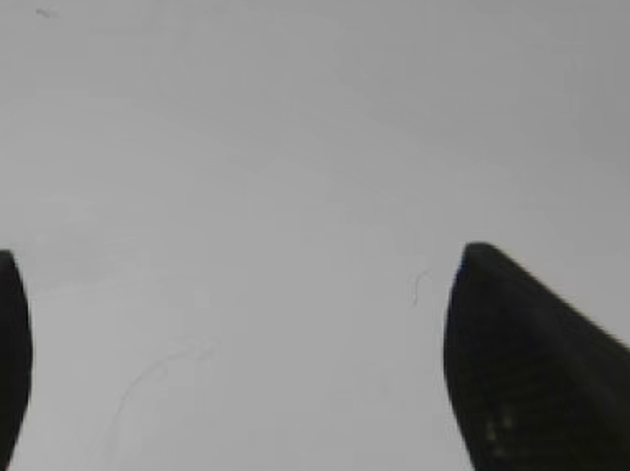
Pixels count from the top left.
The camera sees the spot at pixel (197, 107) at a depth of 41 centimetres.
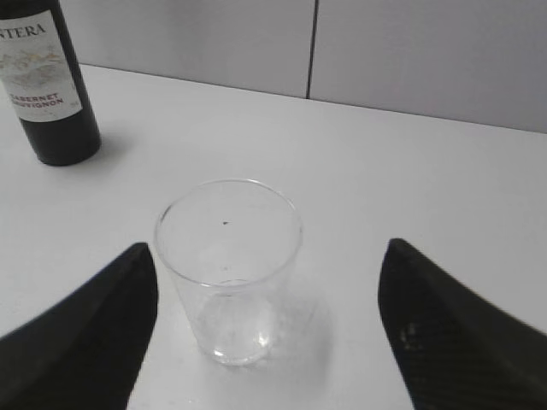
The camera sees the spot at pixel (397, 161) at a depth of 39 centimetres.
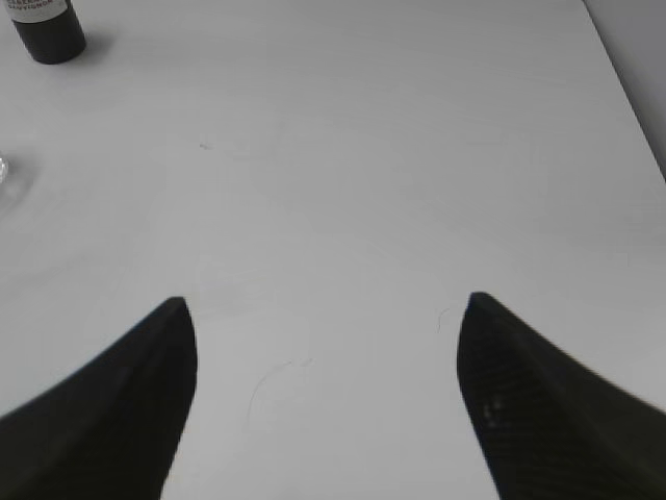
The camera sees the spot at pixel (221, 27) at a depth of 58 centimetres.
